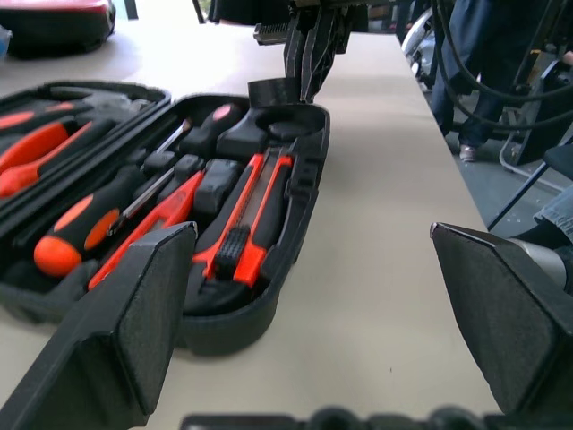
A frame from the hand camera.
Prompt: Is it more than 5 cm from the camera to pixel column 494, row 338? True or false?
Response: True.

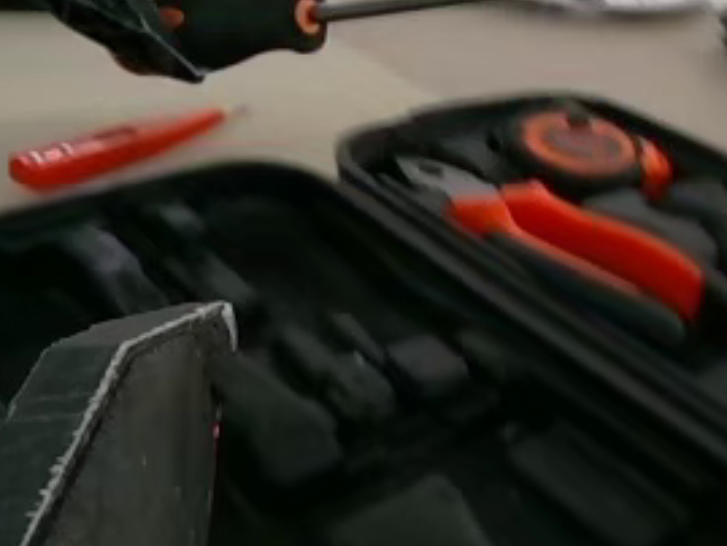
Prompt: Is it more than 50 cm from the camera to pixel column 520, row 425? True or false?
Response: False.

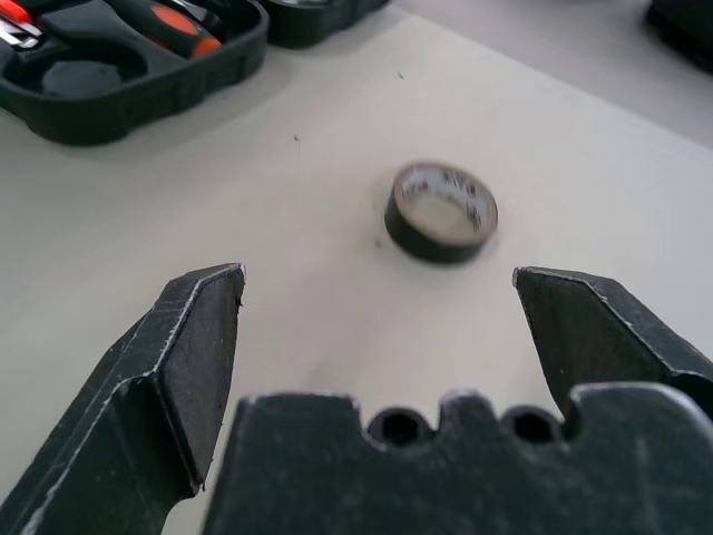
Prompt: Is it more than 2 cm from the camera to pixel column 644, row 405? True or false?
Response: True.

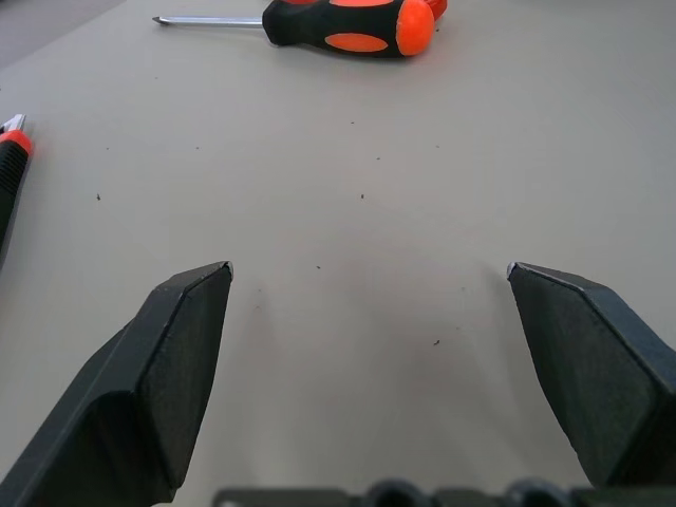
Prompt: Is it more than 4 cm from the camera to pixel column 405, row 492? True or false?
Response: True.

